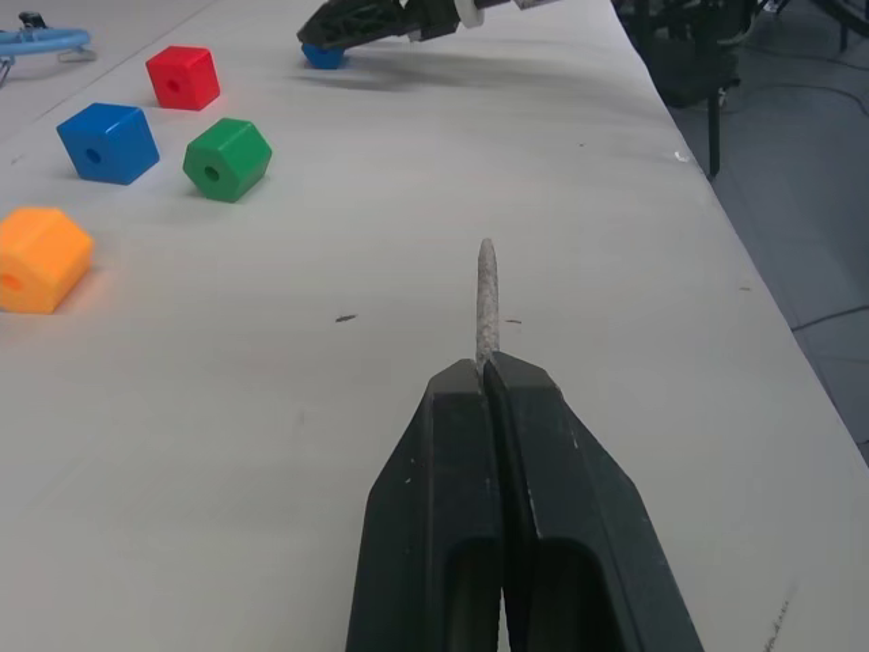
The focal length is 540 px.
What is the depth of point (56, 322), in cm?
19.9
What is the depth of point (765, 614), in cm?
12.7
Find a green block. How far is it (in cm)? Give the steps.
Location: (227, 159)
Edge pixels: (197, 185), (258, 133)
Apparent size = sqrt((258 - 197)^2 + (185 - 133)^2) = 80 px
Physical size: about 3.8 cm
Distance = focal length * physical size / apparent size = 540 * 3.8 / 80 = 25.6 cm
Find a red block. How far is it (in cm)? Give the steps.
Location: (182, 74)
Edge pixels: (175, 46), (191, 109)
Apparent size = sqrt((191 - 175)^2 + (109 - 46)^2) = 65 px
Physical size: about 4.0 cm
Distance = focal length * physical size / apparent size = 540 * 4.0 / 65 = 33.2 cm
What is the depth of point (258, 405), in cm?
17.1
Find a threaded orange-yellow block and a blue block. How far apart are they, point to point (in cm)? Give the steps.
Threaded orange-yellow block: at (46, 250), depth: about 19.5 cm
Blue block: at (106, 139), depth: about 25.5 cm
Offset in the image plane: about 6.3 cm
Depth offset = 25.5 - 19.5 = 6.0 cm
Straight-line distance = sqrt(offset in the image plane^2 + depth offset^2) = sqrt(6.3^2 + 6.0^2) = 8.7 cm
